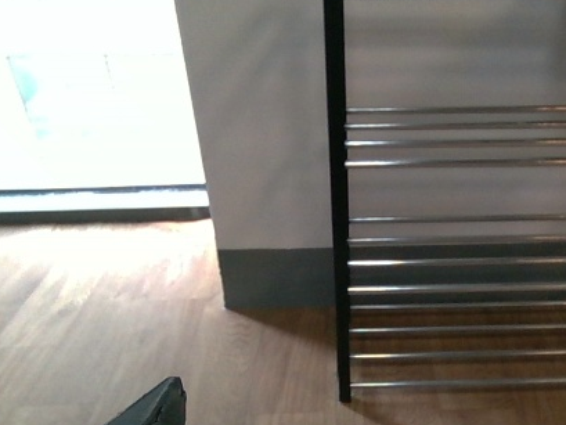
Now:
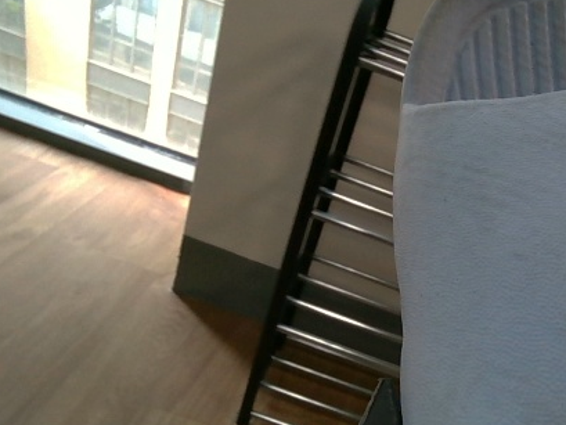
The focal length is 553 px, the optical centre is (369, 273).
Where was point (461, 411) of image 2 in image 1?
moved
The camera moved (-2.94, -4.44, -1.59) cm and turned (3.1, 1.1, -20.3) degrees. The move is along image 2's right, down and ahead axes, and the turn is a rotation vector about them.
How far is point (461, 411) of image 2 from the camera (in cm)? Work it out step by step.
Match in image 1: it moved, so can't triangulate
Depth by eye: about 6.7 cm
